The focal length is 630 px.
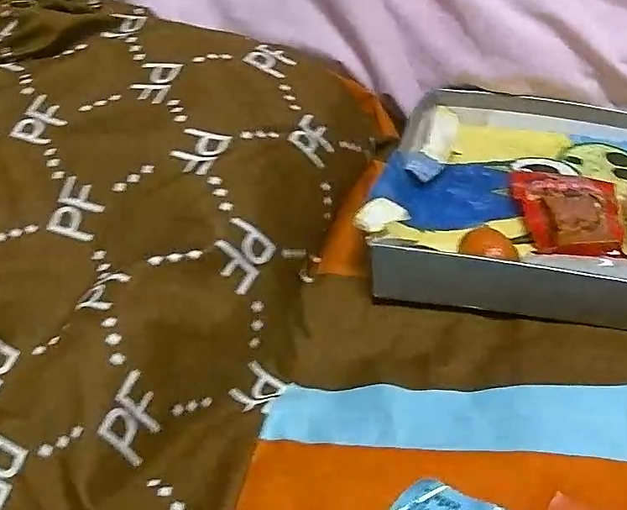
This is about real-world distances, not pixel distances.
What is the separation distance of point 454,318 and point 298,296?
86mm

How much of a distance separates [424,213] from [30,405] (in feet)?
0.852

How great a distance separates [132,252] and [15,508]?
0.449 ft

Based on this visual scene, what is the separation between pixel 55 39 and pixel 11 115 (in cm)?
7.2

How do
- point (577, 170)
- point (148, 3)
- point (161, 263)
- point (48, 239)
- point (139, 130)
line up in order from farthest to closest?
point (148, 3), point (577, 170), point (139, 130), point (48, 239), point (161, 263)

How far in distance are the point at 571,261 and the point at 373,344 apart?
0.119 metres

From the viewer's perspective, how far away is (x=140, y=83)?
367 millimetres

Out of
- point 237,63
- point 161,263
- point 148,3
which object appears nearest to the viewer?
point 161,263

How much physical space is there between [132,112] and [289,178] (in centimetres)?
10.3

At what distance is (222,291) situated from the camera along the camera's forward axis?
0.291 meters

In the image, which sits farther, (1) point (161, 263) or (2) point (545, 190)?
(2) point (545, 190)

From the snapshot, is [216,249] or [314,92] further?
[314,92]

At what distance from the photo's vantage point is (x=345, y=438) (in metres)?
0.273

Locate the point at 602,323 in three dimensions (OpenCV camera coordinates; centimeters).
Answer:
(15.0, 3.0, 30.2)

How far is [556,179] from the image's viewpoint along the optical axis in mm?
415

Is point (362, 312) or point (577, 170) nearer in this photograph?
point (362, 312)

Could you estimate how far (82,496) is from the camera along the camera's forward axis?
0.218 meters

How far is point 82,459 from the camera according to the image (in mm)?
226

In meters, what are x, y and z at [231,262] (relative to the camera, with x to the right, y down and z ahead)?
(-0.039, 0.003, 0.297)

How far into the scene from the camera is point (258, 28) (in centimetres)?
51.3

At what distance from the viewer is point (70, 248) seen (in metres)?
0.313

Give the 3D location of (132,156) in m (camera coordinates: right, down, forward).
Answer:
(-0.098, -0.057, 0.334)

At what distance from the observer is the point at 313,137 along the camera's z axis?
369mm
